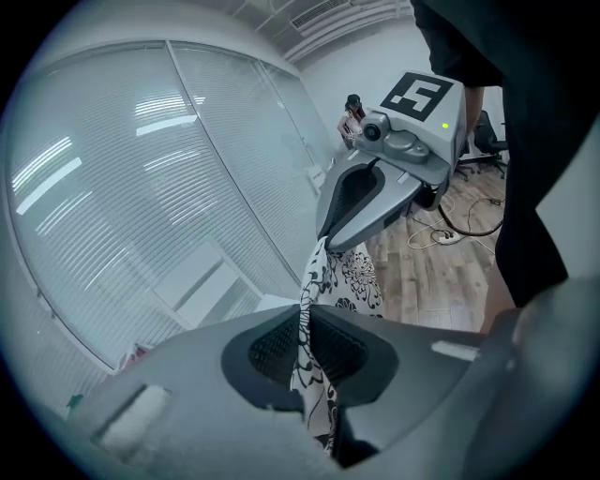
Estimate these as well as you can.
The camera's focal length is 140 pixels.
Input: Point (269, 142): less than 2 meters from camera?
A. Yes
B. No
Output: A
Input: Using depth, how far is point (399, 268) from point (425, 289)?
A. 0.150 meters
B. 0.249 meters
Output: B
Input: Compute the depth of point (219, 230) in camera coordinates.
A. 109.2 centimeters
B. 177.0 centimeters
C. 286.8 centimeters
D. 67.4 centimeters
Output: D
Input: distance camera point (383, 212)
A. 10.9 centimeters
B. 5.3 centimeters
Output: A
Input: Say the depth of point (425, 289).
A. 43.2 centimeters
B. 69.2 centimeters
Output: B
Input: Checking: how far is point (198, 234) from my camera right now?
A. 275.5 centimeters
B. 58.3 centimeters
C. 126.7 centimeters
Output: B
